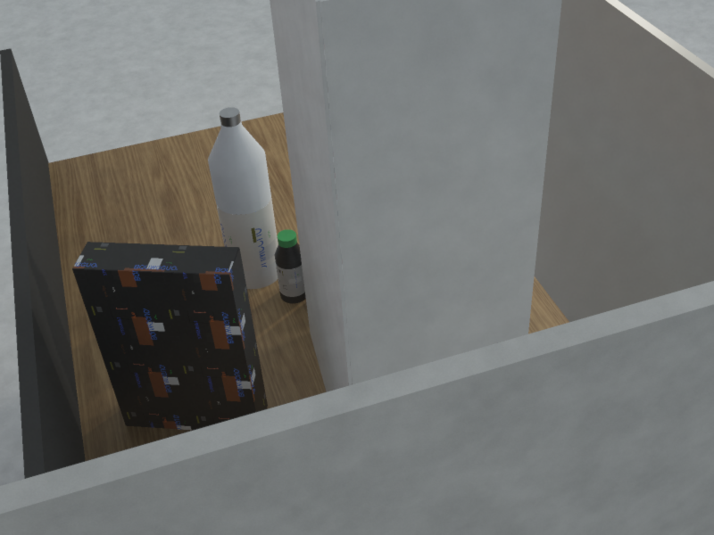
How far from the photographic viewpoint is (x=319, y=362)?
1310 mm

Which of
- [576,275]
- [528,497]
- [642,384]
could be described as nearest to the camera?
[642,384]

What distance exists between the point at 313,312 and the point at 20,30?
333.4 centimetres

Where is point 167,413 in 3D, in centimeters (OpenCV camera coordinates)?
(-26.4, 20.3, 123.7)

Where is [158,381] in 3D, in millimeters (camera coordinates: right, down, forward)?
(-267, 153, 1194)

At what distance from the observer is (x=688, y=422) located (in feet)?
2.22

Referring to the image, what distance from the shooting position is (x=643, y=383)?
62.7 centimetres

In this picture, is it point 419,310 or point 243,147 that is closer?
point 419,310

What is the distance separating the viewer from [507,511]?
0.67 m

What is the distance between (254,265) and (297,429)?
3.042 feet

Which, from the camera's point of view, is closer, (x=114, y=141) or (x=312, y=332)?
(x=312, y=332)

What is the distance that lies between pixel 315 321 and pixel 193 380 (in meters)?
0.19

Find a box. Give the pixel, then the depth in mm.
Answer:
[173,332], 1128 mm

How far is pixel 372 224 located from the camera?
2.752ft

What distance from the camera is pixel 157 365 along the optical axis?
117.3cm

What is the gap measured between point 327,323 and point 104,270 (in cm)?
27.7

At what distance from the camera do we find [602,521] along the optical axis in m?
0.73

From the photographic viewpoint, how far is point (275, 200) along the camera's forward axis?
5.483ft
